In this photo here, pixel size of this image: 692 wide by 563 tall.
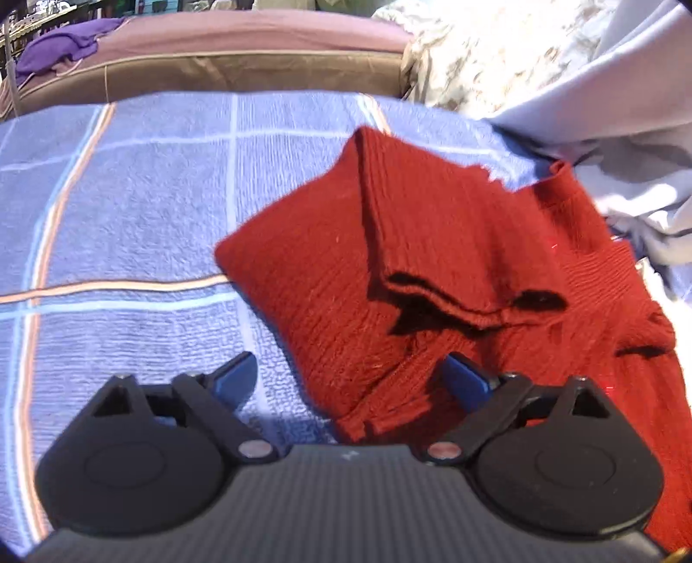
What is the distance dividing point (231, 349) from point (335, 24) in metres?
1.011

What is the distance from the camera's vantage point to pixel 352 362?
0.128 metres

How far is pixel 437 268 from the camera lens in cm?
13.9

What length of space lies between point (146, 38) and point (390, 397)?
820 mm

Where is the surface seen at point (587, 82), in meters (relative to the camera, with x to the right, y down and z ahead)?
(0.262, -0.213, 0.222)

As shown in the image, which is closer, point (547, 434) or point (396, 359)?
point (547, 434)

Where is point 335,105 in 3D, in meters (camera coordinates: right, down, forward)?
(-0.013, -0.181, 0.302)

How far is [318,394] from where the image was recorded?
125 millimetres

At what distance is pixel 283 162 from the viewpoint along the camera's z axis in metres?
0.228

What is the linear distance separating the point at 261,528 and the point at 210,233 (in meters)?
0.167

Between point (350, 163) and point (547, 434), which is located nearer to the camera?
point (547, 434)

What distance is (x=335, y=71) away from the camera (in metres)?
0.675

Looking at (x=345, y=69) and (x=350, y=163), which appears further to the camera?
(x=345, y=69)

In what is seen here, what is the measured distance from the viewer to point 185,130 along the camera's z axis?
0.230 metres

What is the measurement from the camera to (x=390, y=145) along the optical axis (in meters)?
0.200

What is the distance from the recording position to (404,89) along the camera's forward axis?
2.595ft

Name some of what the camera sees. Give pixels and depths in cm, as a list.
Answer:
- blue checked bedspread (142, 208): 17.3 cm

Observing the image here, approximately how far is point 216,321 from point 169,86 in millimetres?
649
